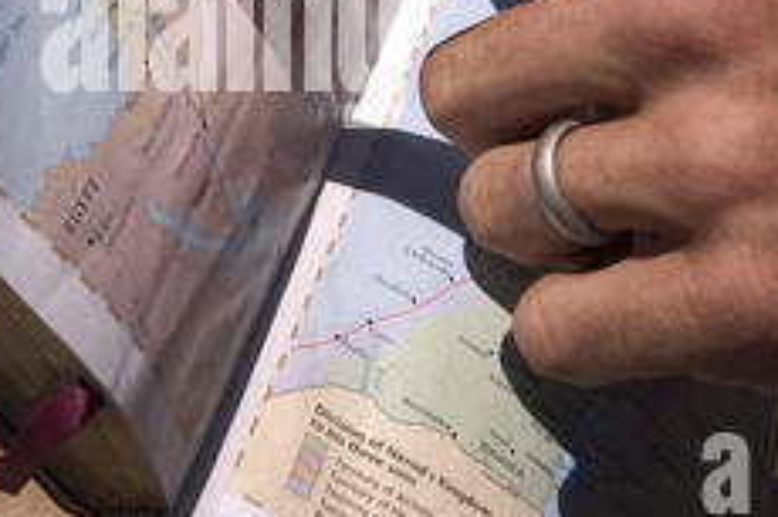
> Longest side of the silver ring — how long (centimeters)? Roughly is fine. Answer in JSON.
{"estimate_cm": 2}
